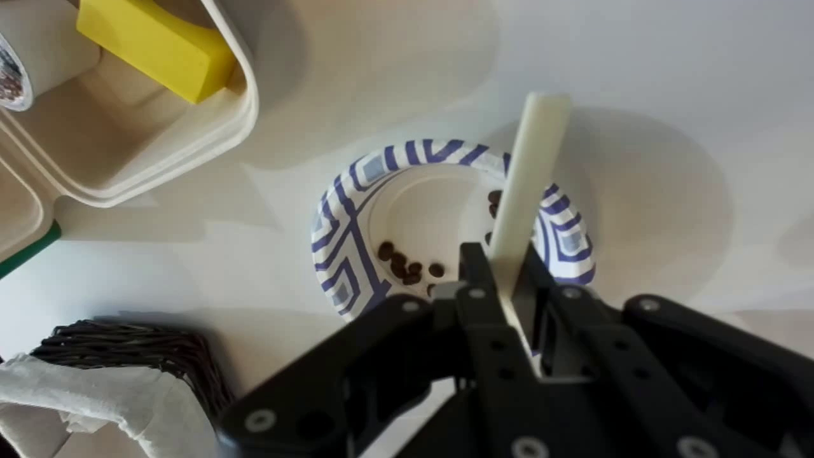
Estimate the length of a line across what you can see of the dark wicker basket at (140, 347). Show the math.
Actual span ~ 13.4 cm
Opposite edges: (66, 325), (228, 384)
Span in the image = sqrt((228 - 66)**2 + (384 - 325)**2) = 172 px
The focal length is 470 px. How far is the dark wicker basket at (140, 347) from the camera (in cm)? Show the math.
Distance = focal length * actual span / span in the image = 470 * 13.4 / 172 = 36.6 cm
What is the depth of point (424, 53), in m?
0.223
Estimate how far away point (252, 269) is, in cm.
32.5
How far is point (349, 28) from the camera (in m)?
0.224
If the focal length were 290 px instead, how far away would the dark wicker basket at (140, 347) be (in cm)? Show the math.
Distance = focal length * actual span / span in the image = 290 * 13.4 / 172 = 22.6 cm
